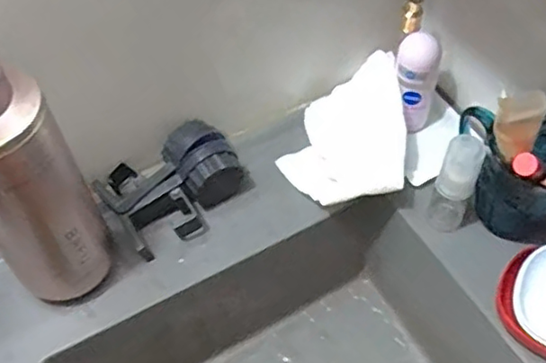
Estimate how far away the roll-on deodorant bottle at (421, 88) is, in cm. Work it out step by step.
Endpoints: (424, 30), (407, 131)
Physical size ≈ 9.4 cm
Size in pixels = √((424 − 407)² + (131 − 30)²) = 102 px
Focal length ≈ 620 px
Distance from the camera = focal length × physical size ÷ size in pixels = 620 × 9.4 ÷ 102 = 57.1 cm
